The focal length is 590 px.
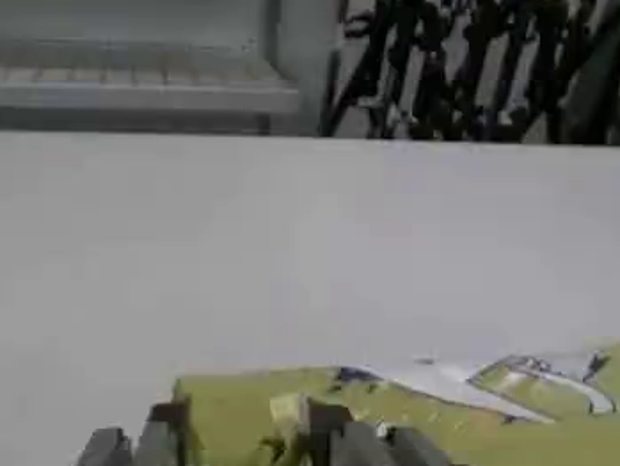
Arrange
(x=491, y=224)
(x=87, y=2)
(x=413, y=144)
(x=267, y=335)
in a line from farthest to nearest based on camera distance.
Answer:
(x=87, y=2), (x=413, y=144), (x=491, y=224), (x=267, y=335)

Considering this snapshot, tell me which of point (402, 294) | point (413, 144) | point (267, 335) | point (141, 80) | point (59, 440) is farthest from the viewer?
point (141, 80)

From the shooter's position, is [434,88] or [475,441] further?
[434,88]

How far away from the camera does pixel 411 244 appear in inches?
17.77

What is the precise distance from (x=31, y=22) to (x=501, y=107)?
1.05m

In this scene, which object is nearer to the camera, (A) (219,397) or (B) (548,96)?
(A) (219,397)

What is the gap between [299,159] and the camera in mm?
593

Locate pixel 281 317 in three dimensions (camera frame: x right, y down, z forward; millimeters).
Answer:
(-17, 49, 340)

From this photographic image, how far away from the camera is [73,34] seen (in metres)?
1.26

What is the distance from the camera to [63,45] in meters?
1.22

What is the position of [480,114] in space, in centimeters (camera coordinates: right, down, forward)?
(35.9, -25.2, 135.8)

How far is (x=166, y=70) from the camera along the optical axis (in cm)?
114.3

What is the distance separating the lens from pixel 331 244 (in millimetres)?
434

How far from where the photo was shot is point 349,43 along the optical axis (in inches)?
55.57

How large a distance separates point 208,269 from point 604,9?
144.5cm

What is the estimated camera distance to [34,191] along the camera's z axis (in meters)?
0.45

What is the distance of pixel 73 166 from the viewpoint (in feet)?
1.64

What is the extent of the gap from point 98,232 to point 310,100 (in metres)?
0.71

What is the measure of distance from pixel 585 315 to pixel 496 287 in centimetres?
5.3

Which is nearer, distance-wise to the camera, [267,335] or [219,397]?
[219,397]

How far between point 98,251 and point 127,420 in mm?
160

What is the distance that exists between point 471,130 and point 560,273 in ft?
3.15

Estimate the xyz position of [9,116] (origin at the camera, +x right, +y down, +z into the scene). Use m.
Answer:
(-0.666, -0.262, 1.234)
